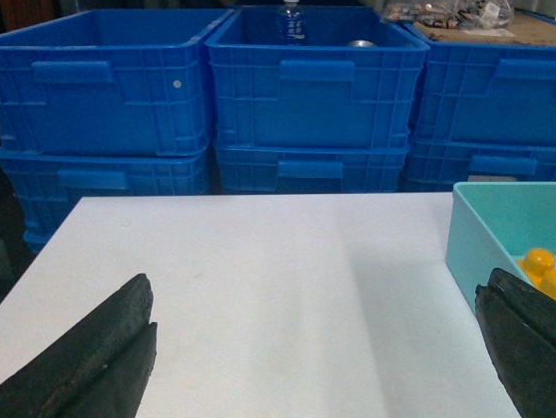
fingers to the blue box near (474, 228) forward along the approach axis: 24 centimeters
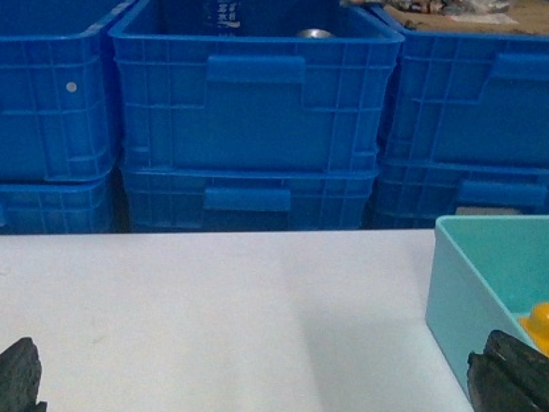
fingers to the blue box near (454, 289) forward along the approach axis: 25 centimeters
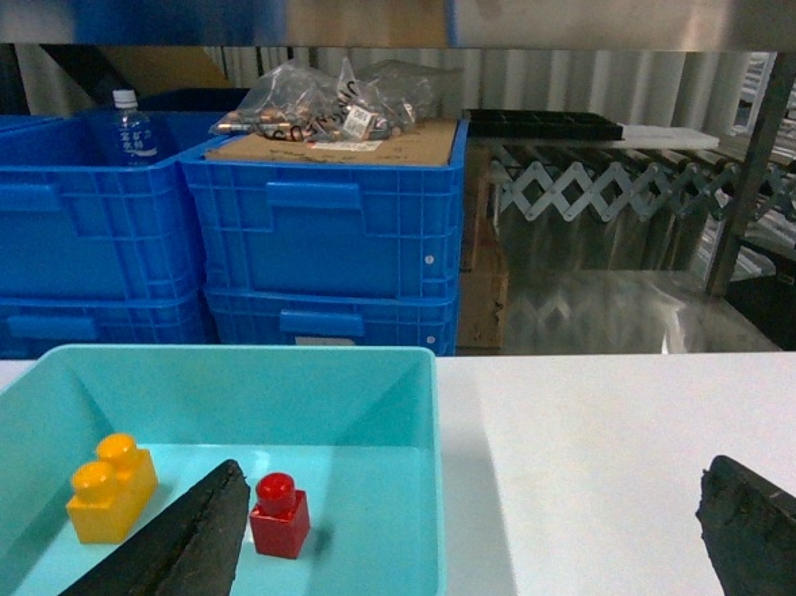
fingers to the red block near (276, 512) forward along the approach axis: 18 centimeters
